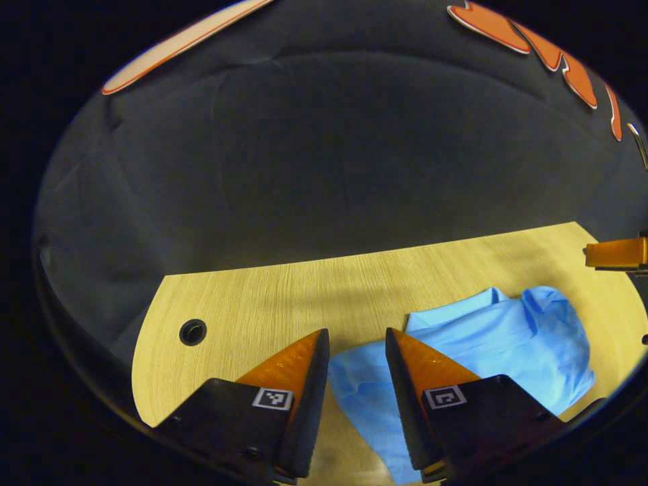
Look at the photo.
Out of the pale wooden table @ x=274, y=297 and the folded light-blue polo shirt @ x=503, y=341, the one further from the camera is the pale wooden table.
The camera sees the point at x=488, y=263 at a depth of 29.2 cm.
In camera coordinates, the point at x=300, y=252 has a depth of 32.7 cm.
Out of the point at x=408, y=97 and the point at x=303, y=391, closest to the camera is the point at x=303, y=391.
The distance separating the folded light-blue polo shirt @ x=503, y=341 and the pale wooden table @ x=274, y=297 is roughly 33.1 cm.
Of the point at x=266, y=371 and the point at x=316, y=313, the one nearer the lens is the point at x=266, y=371.
The point at x=260, y=172 appears at a camera distance of 21.4 cm.
